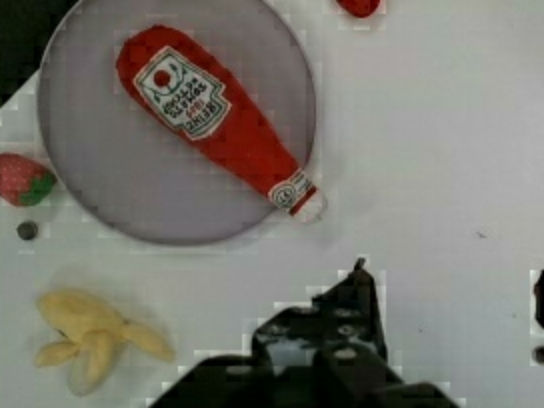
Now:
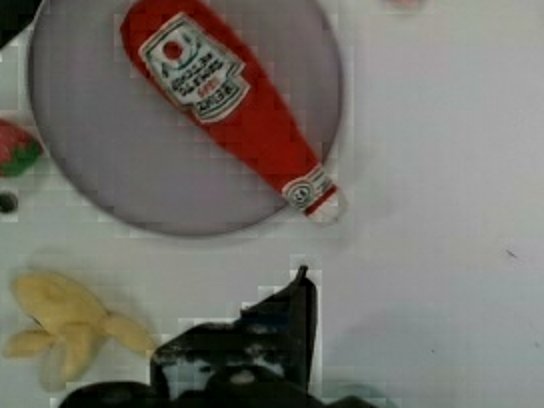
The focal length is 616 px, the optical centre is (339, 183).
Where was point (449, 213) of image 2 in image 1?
[423, 204]
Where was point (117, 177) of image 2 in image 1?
[122, 198]
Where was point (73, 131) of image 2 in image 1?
[78, 160]
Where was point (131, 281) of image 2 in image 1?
[144, 290]
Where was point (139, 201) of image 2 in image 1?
[144, 218]
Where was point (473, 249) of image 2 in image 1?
[446, 234]
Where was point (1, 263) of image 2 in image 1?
[24, 285]
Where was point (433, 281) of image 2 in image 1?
[413, 265]
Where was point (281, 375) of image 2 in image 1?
on the gripper
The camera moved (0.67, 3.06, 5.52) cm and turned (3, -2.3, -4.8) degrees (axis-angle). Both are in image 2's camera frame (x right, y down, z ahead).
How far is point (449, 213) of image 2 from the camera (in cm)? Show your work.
In image 1: (423, 204)
Lens distortion: small
Without the rotation = (423, 204) rotated by (-3, 2.3, 4.8) degrees = (445, 245)
Disparity in y = 245 - 213 = 32 px
Pixels from centre = 245 - 183 = 62 px
Depth = (focal length * move down - pixels from centre * move ahead) / disparity = (616 * 3.06 - 62 * 5.52) / 32 = (1884.96 - 342.24) / 32 = 1542.72 / 32 = 48.2 cm
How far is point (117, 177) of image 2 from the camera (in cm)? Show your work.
In image 1: (122, 198)
Lens distortion: small
Without the rotation = (122, 198) rotated by (-3, 2.3, 4.8) degrees = (147, 213)
Disparity in y = 213 - 177 = 36 px
Pixels from centre = 213 - 183 = 30 px
Depth = (focal length * move down - pixels from centre * move ahead) / disparity = (616 * 3.06 - 30 * 5.52) / 36 = (1884.96 - 165.6) / 36 = 1719.36 / 36 = 47.8 cm
